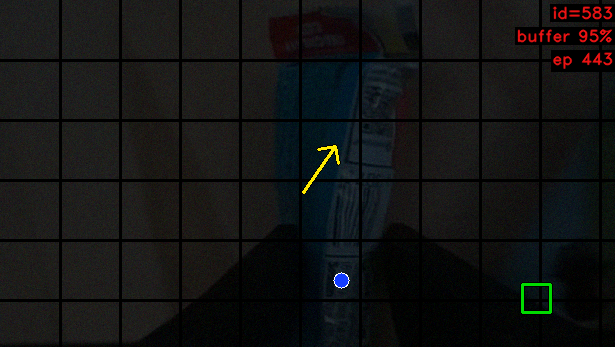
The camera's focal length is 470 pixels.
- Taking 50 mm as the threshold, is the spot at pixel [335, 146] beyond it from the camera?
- yep
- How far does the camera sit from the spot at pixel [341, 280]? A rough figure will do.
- 91 mm
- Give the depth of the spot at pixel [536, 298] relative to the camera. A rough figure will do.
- 81 mm
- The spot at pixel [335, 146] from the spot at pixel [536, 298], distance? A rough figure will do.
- 44 mm
